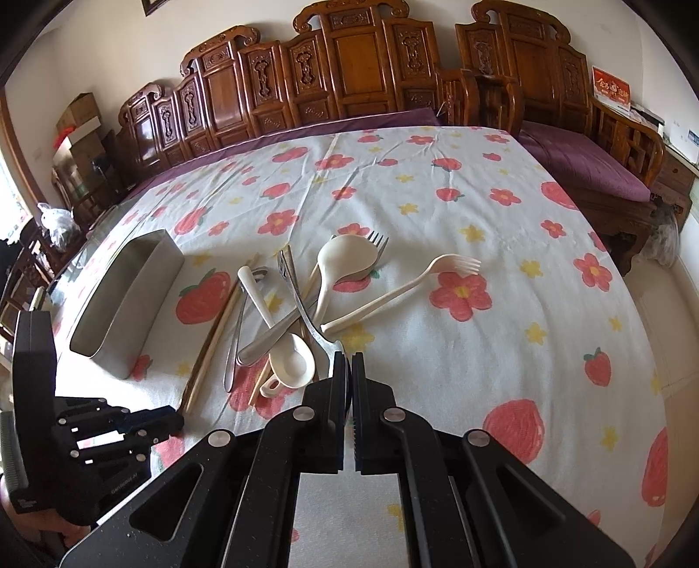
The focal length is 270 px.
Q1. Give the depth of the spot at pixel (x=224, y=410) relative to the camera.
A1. About 186 mm.

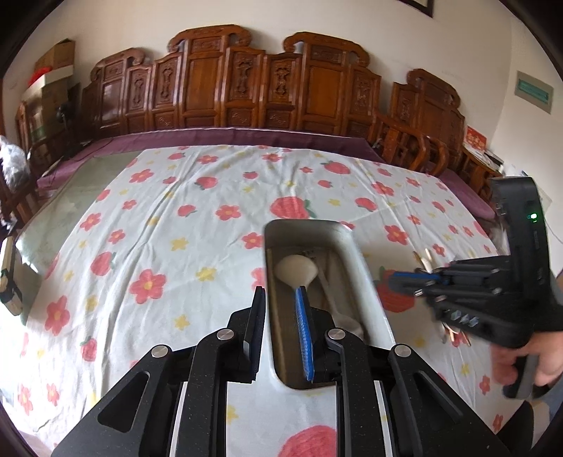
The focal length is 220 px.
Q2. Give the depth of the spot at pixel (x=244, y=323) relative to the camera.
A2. About 87 mm.

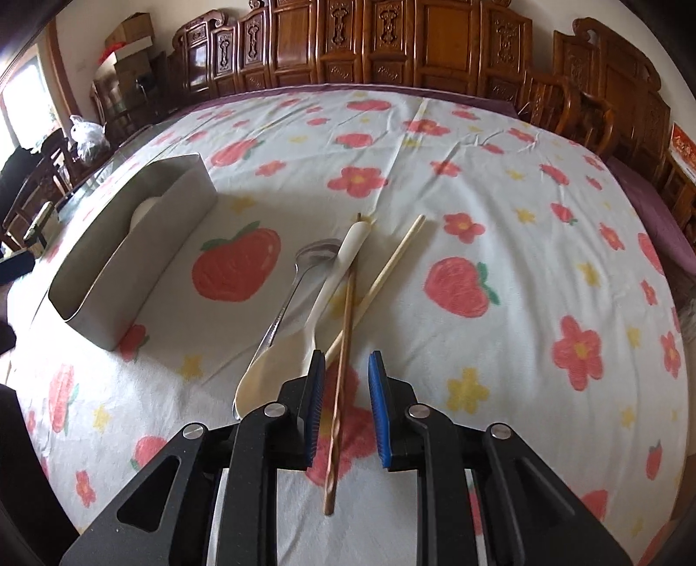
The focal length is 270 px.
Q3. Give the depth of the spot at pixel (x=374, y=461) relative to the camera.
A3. About 115 mm.

